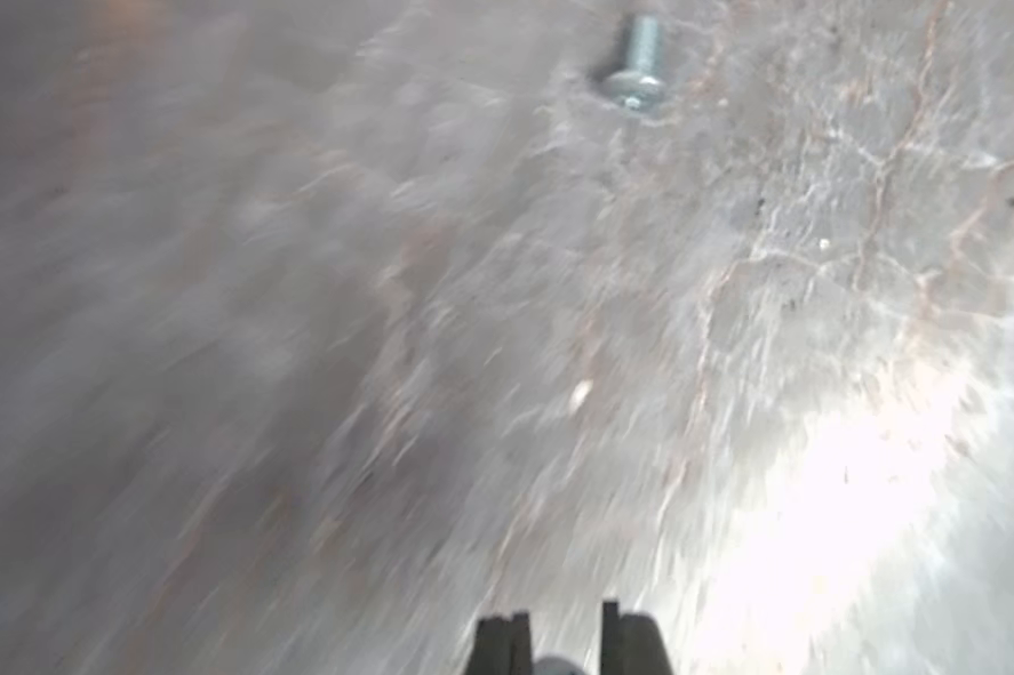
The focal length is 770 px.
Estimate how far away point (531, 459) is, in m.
0.145
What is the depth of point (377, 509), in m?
0.143
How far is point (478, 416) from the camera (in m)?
0.145
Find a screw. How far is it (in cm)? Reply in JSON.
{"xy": [635, 87], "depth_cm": 15.0}
